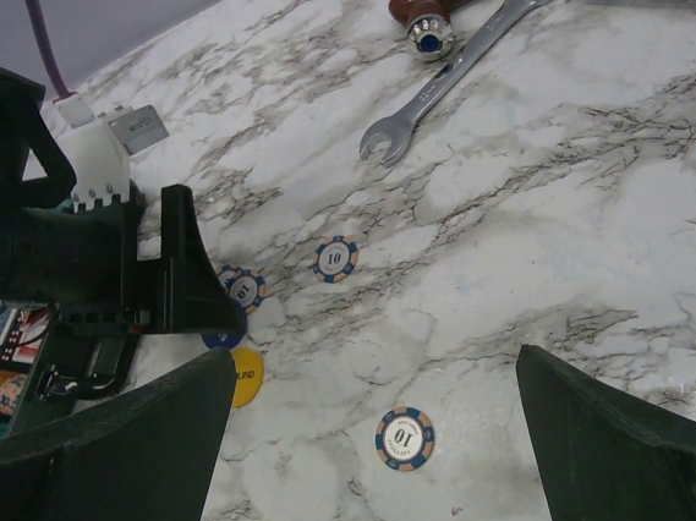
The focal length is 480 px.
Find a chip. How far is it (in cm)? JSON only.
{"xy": [406, 431], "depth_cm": 31.0}
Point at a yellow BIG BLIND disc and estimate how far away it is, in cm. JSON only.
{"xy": [248, 363], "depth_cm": 38.4}
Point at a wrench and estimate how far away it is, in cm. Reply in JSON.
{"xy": [395, 129], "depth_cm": 39.6}
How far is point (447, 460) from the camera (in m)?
0.29
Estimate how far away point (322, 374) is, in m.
0.35
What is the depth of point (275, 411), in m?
0.36
